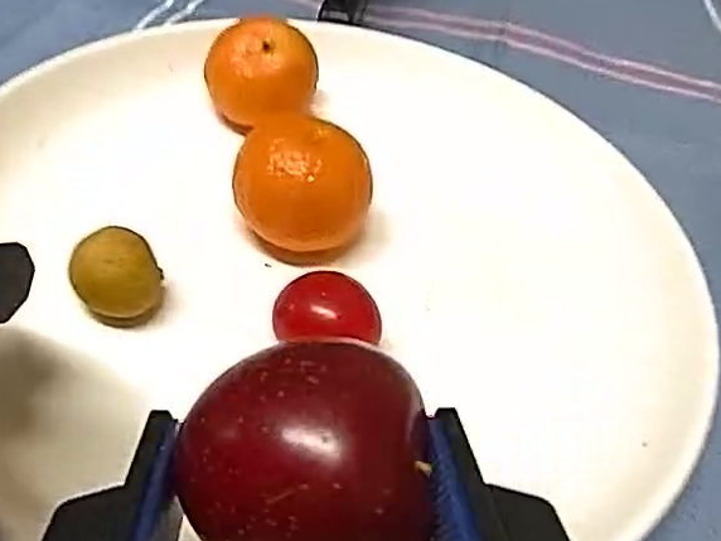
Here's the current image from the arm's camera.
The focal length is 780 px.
1. If the photo were flipped upside down, which of the red fruit at pixel <294, 468> or the tomato at pixel <322, 303> would end up nearer the top edge?
the red fruit
2. If the photo is rotated 90 degrees clockwise, which ends up farther left: the tomato at pixel <322, 303> or the mandarin at pixel <301, 172>?
the tomato
3. Relative to the white plate at pixel <540, 291>, is steering to the left a move away from or toward it?
away from
4. Would cropping away the right half of this picture keep the part of the white plate at pixel <540, 291> in view?
no
5. Rebuilding this photo as paper cutout layers, should the mandarin at pixel <301, 172> be placed behind the red fruit at pixel <294, 468>?
yes
